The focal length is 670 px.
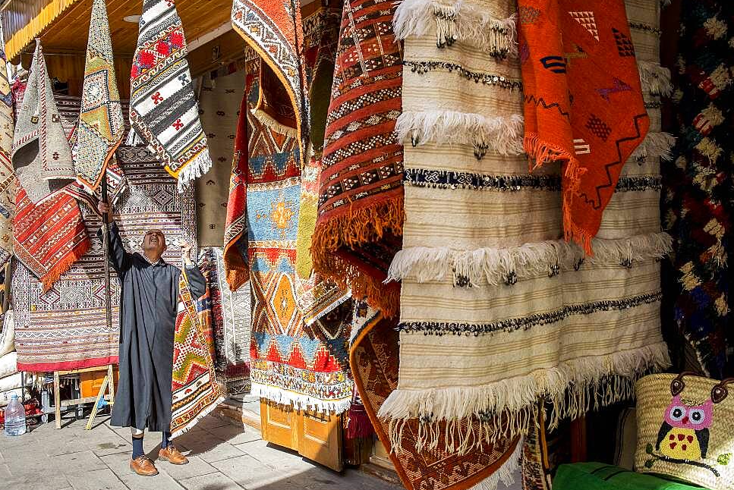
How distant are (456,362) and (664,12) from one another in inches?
55.0

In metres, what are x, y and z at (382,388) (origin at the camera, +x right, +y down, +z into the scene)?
(0.04, 0.38, 1.77)

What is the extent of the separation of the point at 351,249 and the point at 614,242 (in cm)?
75

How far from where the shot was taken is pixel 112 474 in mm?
4761

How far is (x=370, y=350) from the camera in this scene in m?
1.77

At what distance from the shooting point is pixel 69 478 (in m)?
4.71

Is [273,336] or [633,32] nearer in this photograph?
[633,32]

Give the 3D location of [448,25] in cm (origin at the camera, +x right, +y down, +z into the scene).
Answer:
(17, -46, 142)

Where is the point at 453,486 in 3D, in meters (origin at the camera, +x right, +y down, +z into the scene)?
(0.22, 0.61, 1.70)

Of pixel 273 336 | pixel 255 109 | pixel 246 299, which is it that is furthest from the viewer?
pixel 246 299

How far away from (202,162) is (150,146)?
0.23 m

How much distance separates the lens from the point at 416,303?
140cm

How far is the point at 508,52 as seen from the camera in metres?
1.56

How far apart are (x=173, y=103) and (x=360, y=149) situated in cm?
171

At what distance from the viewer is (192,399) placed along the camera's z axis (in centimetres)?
508

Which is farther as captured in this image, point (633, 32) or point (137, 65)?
point (137, 65)

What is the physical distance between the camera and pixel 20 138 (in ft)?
17.0

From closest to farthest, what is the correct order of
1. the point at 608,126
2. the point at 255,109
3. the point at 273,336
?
the point at 608,126 < the point at 255,109 < the point at 273,336

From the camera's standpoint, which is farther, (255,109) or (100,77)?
(100,77)

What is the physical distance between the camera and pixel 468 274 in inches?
55.8

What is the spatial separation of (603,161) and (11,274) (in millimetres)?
6065

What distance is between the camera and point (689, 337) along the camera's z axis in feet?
6.39

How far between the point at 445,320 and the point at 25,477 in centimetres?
448
